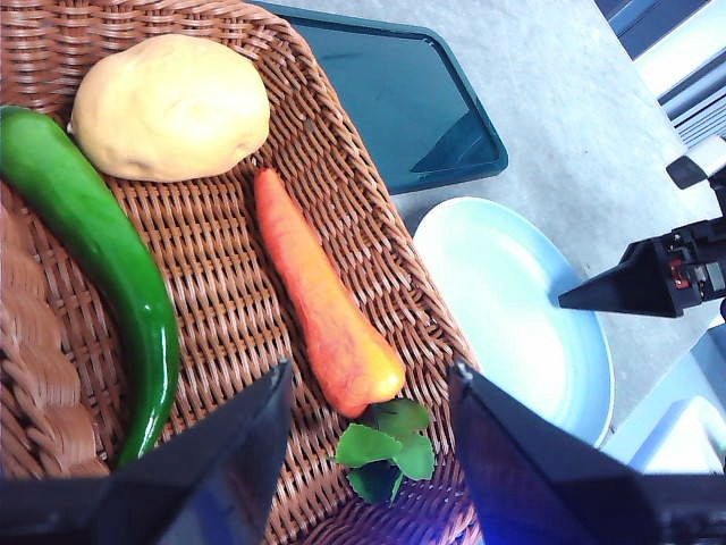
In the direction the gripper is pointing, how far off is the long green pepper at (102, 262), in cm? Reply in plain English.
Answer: Along the gripper's pointing direction, the long green pepper at (102, 262) lies ahead of the fingertips by 8.8 cm.
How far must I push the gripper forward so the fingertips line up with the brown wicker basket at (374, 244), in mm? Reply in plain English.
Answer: For the fingertips to be even with the brown wicker basket at (374, 244), the arm must advance 161 mm.
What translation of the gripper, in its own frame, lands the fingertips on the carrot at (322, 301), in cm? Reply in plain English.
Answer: In the tool frame, the offset from the fingertips to the carrot at (322, 301) is 2.5 cm left, 3.3 cm down and 12.4 cm forward.
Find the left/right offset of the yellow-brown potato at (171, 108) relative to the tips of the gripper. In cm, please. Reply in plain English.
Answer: Measured sideways from the fingers, the position of the yellow-brown potato at (171, 108) is 8.8 cm left.
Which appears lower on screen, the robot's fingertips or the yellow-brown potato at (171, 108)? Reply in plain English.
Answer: The robot's fingertips are lower in the image.
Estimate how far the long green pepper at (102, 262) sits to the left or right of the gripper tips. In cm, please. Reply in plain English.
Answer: The left-right offset of the long green pepper at (102, 262) with respect to the end effector is 11.1 cm left.
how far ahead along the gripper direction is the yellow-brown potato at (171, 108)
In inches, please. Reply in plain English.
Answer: The fingertips would draw even with the yellow-brown potato at (171, 108) after a forward move of 4.9 in.
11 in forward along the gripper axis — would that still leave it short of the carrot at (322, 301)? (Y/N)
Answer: N.
